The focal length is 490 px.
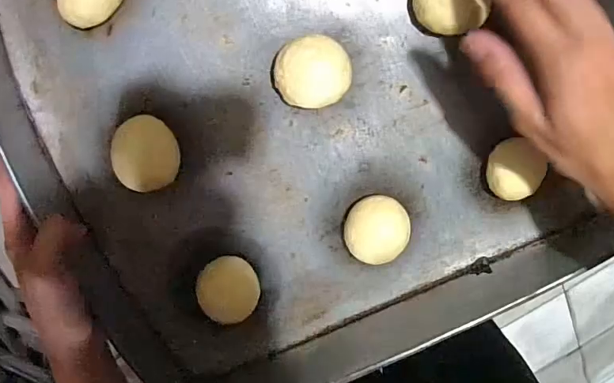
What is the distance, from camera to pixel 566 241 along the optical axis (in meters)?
0.404

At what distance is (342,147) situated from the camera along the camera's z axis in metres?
0.365

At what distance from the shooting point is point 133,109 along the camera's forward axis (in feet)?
1.100

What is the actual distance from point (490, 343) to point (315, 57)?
0.405m

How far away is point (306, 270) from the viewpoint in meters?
0.394

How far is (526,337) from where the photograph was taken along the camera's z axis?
1424 millimetres

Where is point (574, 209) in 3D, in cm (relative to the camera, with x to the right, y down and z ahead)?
(23.8, 1.2, 39.6)

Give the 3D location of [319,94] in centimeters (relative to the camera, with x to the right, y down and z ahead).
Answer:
(0.6, -6.5, 32.8)

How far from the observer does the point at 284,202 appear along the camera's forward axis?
0.376 metres

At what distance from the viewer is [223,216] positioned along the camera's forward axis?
374 millimetres

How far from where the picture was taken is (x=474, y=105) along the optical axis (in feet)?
1.212

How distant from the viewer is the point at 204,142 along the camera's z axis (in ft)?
1.157

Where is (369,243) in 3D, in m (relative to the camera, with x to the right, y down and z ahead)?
(0.047, 0.039, 0.365)
